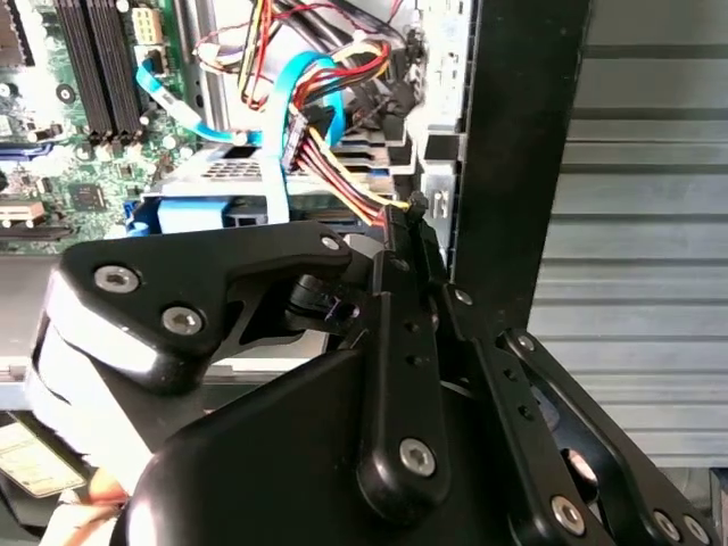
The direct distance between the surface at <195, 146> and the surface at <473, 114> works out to 8.8 in.
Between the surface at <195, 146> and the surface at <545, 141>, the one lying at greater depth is the surface at <195, 146>.
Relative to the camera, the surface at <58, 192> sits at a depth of 12.8 in.
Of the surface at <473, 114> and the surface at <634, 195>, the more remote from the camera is the surface at <634, 195>.
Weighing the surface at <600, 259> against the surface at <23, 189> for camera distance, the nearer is the surface at <23, 189>.
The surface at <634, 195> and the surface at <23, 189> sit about 18.0 in from each other.
